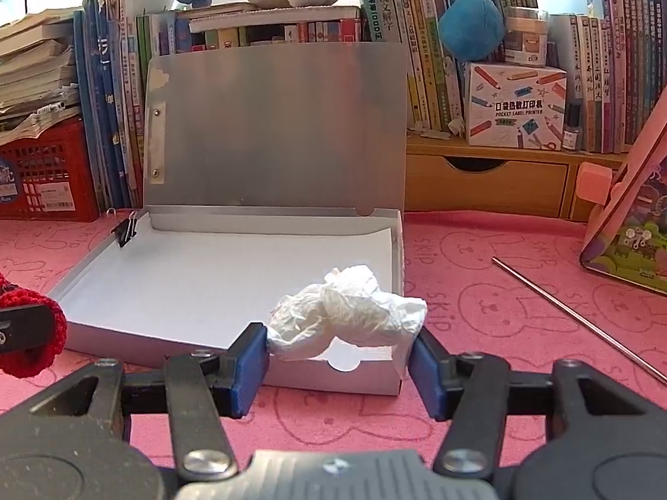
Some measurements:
> Suppose a person claims the white tissue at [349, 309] is closer to the lens than the box lid. Is that person wrong or right?
right
> The pink rabbit-print cloth at [478, 306] would fall on which page of a book spread, right or left, if the image is printed mirrored?
left
> Suppose the white tissue and the box lid were aligned directly in front of the lens, one behind the other. Which would be hidden, the white tissue or the box lid?
the box lid
